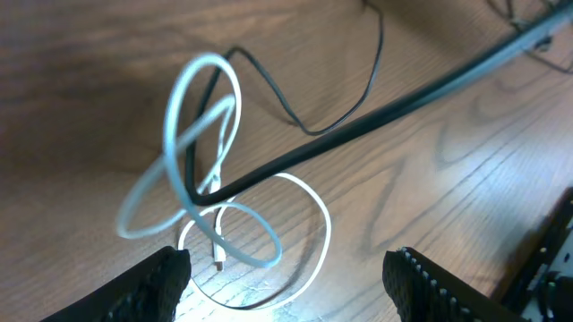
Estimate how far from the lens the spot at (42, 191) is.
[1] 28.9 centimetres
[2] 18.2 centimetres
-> [2]
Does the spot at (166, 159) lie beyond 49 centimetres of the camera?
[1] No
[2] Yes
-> [1]
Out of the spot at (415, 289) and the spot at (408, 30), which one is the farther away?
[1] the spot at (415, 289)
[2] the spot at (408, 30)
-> [2]
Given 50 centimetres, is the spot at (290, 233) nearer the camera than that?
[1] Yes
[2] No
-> [1]
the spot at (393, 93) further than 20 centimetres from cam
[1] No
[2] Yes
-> [2]
